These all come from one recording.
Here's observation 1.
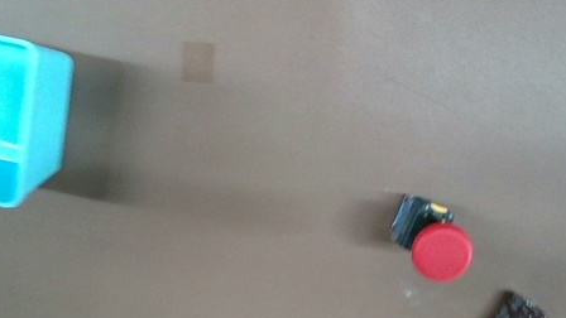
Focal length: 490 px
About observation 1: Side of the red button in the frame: right.
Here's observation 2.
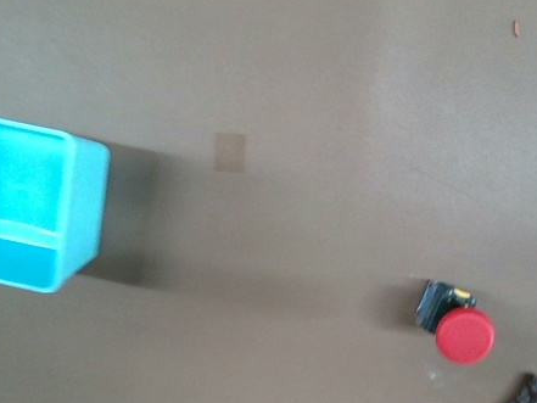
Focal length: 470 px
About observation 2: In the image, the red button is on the right.
